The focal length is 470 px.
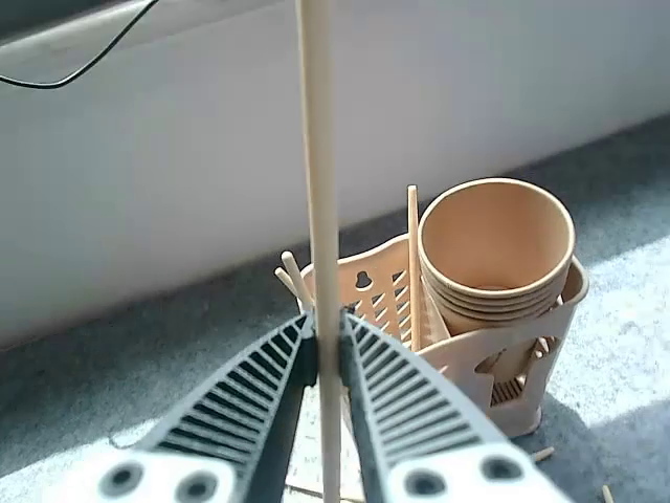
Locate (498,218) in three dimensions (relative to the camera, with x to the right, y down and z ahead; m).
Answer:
(0.095, -0.019, 0.273)

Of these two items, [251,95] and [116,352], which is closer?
[251,95]

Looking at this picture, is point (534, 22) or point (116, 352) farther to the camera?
point (116, 352)

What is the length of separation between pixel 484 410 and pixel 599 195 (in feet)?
0.985

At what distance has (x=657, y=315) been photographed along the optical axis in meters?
0.390

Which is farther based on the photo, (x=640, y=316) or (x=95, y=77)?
(x=640, y=316)

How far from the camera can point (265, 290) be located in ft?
1.595

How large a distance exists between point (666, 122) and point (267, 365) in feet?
2.018

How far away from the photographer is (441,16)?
0.388 metres

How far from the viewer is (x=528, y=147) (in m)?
0.529

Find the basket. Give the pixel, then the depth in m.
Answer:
(471,362), 0.253 m

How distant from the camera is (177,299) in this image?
0.501m

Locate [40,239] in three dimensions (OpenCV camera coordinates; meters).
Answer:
(-0.268, -0.011, 0.431)

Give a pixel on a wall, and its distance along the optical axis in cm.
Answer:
[419, 94], 43.9 cm

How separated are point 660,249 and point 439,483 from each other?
458 millimetres

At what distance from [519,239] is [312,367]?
0.627 feet

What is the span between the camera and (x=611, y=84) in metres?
0.499

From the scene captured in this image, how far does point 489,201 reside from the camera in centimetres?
26.8

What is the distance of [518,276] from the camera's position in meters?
0.292
